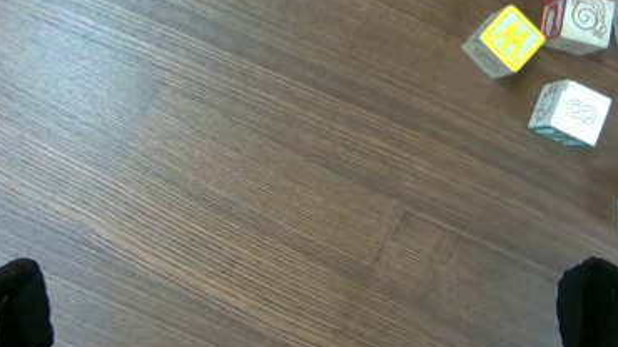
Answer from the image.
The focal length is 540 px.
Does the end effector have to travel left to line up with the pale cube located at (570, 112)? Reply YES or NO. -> NO
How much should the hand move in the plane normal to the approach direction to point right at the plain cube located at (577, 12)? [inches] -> Shift 6.1 in to the right and 0.9 in down.
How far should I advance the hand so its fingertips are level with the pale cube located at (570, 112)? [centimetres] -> 20.6 cm or so.
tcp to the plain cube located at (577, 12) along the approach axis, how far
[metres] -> Approx. 0.238 m.
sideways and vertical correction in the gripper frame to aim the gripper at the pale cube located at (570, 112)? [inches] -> To center the pale cube located at (570, 112) on the tool axis, the gripper moves 5.9 in to the right and 2.9 in down.
